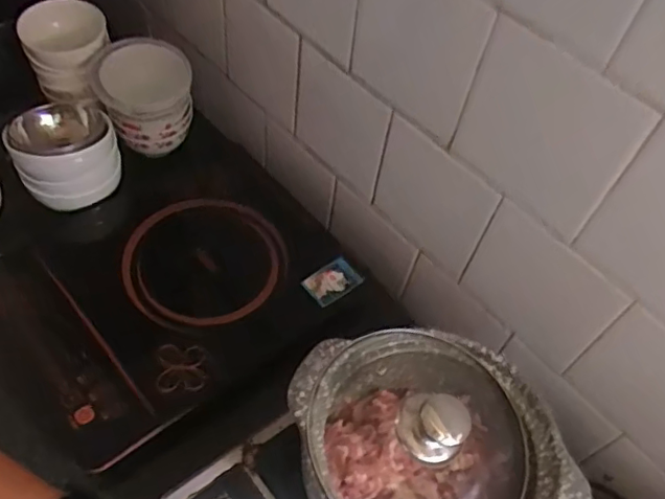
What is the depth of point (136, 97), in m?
0.771
